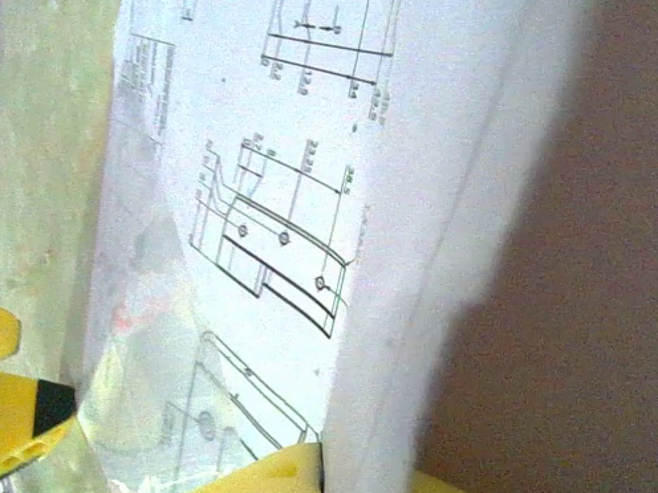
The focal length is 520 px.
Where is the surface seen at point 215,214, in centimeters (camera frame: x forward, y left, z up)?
(14.2, 3.1, 0.9)

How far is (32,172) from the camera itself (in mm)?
297

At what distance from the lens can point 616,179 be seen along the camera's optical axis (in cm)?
6.8

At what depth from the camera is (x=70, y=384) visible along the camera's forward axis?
0.248 m

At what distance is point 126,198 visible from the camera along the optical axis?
191mm

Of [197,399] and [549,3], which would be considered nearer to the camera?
[549,3]

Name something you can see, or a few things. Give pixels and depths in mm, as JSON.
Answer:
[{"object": "tan folder", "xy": [48, 174], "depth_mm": 272}]

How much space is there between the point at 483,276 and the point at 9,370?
0.380m

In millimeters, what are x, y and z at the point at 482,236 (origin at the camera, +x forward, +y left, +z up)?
(82, -24, 1)

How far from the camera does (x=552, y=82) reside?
74mm

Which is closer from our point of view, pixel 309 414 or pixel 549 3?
pixel 549 3

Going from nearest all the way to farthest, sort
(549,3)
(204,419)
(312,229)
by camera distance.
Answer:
(549,3), (312,229), (204,419)

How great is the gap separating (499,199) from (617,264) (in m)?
0.019

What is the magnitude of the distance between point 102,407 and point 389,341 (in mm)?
166

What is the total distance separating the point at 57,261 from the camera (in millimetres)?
260

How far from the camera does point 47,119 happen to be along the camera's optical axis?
0.272 meters

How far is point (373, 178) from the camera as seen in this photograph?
0.320 ft
